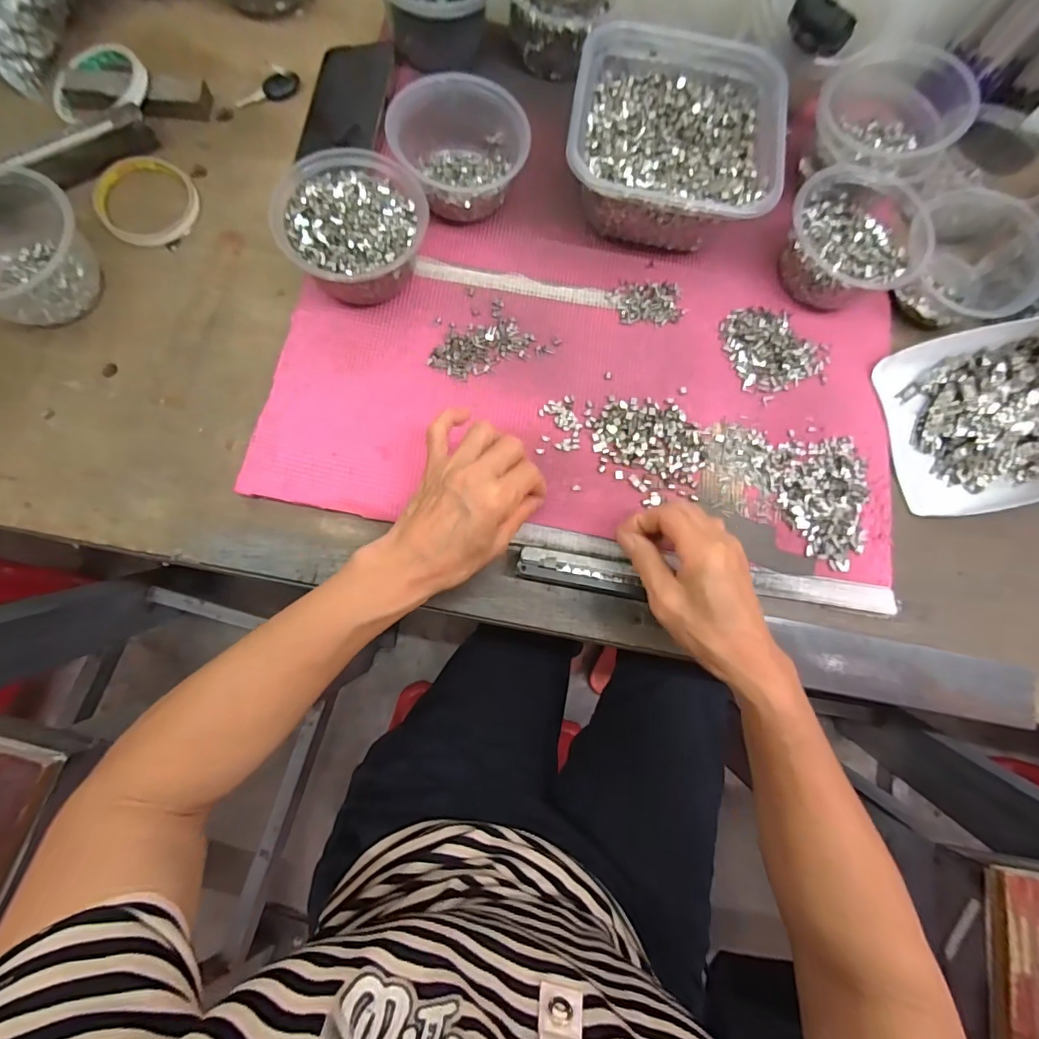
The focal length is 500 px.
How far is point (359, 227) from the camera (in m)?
0.377
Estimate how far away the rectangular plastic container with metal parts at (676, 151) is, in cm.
43.6
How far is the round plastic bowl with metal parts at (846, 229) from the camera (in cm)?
43.7
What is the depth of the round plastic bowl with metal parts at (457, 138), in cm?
42.7
